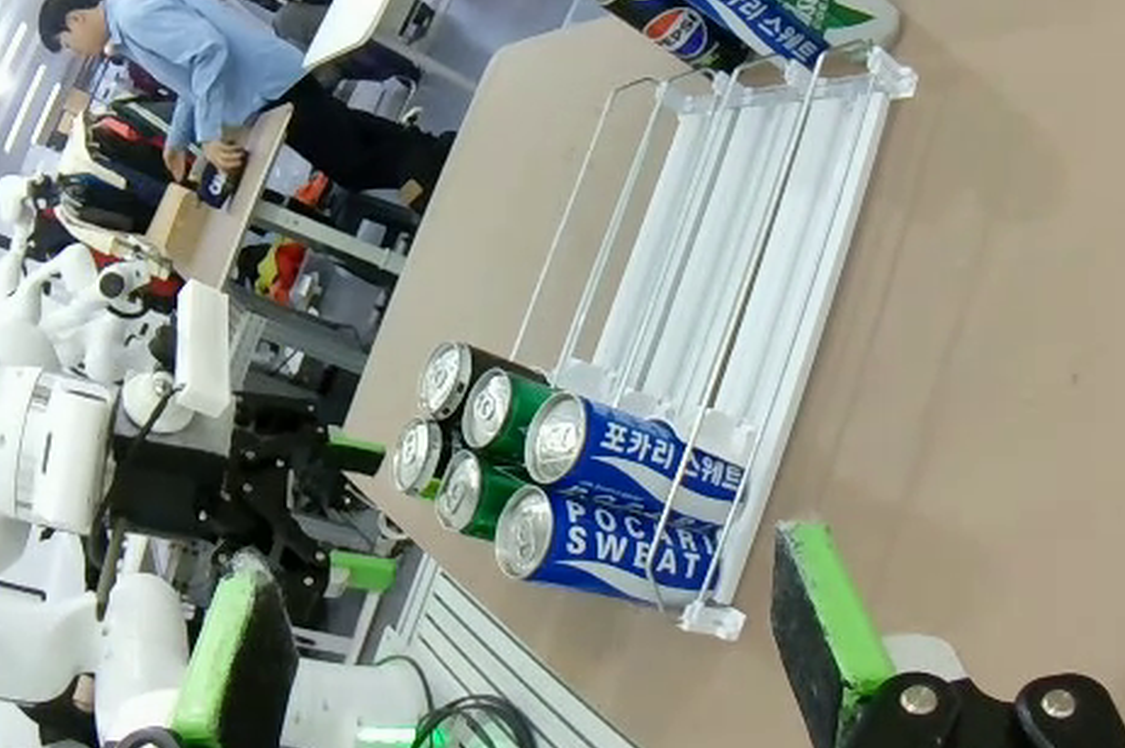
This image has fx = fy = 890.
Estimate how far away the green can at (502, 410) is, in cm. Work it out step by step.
True size ≈ 5.3 cm
Edges: (484, 457), (517, 376)
Size in pixels = √((517 − 484)² + (457 − 376)²) = 87 px
Distance = focal length × true size / size in pixels = 890 × 5.3 / 87 = 54.2 cm
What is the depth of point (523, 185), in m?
0.931
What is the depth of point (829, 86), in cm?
58.8
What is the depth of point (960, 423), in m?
0.439
